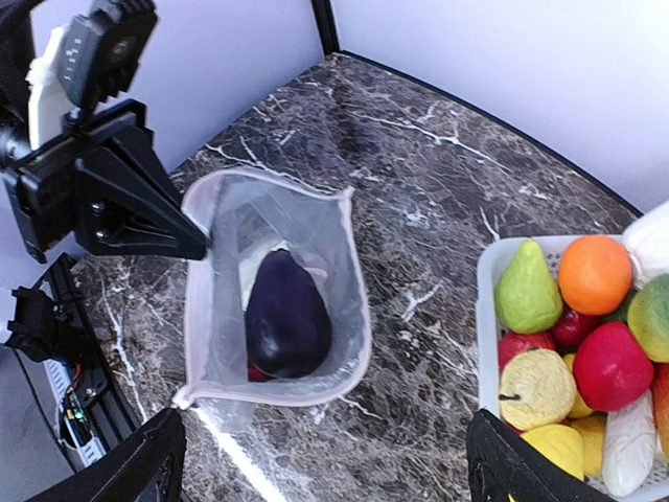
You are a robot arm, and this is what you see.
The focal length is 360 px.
Prompt: How far away from the fingertips is the lemon @ [591, 428] in centimetres?
Response: Looks like 32.6 centimetres.

Prompt: What is the Euclidean distance from the gripper fingertips to the green pear in centimetres?
Response: roughly 25.9 centimetres

